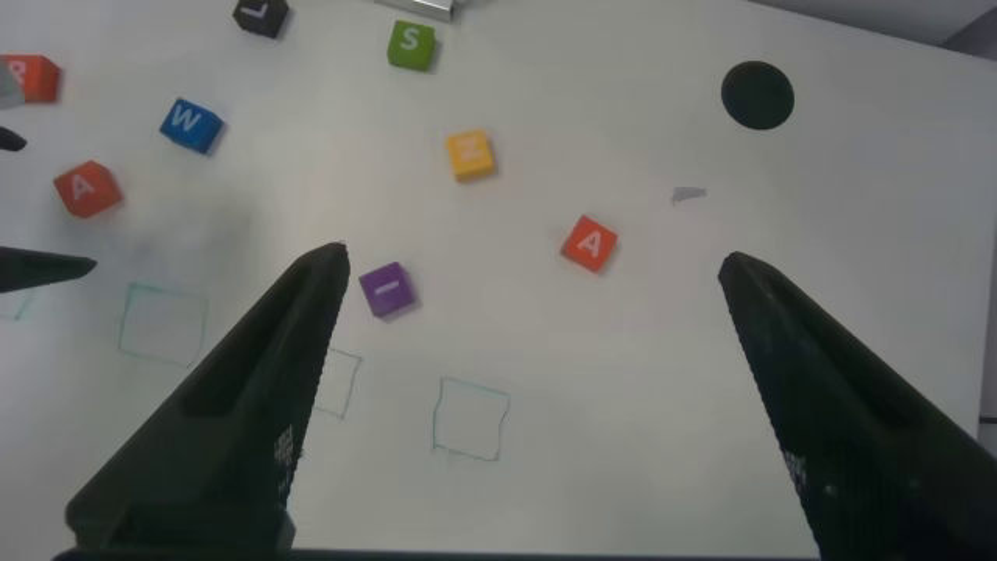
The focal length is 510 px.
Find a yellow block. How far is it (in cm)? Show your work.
Location: (472, 161)
Edge pixels: (465, 133), (476, 177)
Size in the image = √((476 - 465)² + (177 - 133)²) = 45 px
Actual size ≈ 3.3 cm
Distance = focal length · actual size / size in the image = 510 · 3.3 / 45 = 37.4 cm
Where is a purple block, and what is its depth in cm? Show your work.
Location: (390, 295)
Edge pixels: (378, 268), (395, 310)
Size in the image = √((395 - 378)² + (310 - 268)²) = 45 px
Actual size ≈ 3.2 cm
Distance = focal length · actual size / size in the image = 510 · 3.2 / 45 = 36.3 cm
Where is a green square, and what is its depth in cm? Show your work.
Location: (413, 38)
Edge pixels: (390, 41), (434, 51)
Size in the image = √((434 - 390)² + (51 - 41)²) = 45 px
Actual size ≈ 3.4 cm
Distance = focal length · actual size / size in the image = 510 · 3.4 / 45 = 38.5 cm
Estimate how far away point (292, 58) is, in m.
0.391
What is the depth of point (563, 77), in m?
0.398
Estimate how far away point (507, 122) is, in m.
0.390
